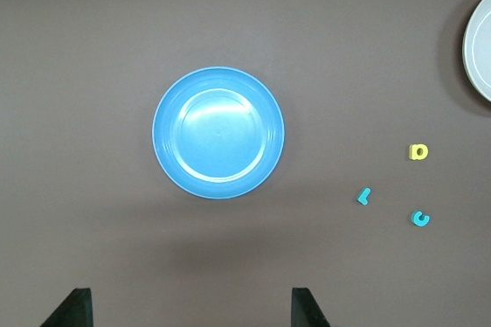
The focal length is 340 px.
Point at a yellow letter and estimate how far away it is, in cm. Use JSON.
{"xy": [418, 150], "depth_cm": 52.8}
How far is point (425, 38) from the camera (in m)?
0.511
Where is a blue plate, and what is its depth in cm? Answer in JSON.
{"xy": [217, 121], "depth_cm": 52.1}
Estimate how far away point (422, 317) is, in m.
0.555
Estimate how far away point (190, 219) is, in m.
0.545
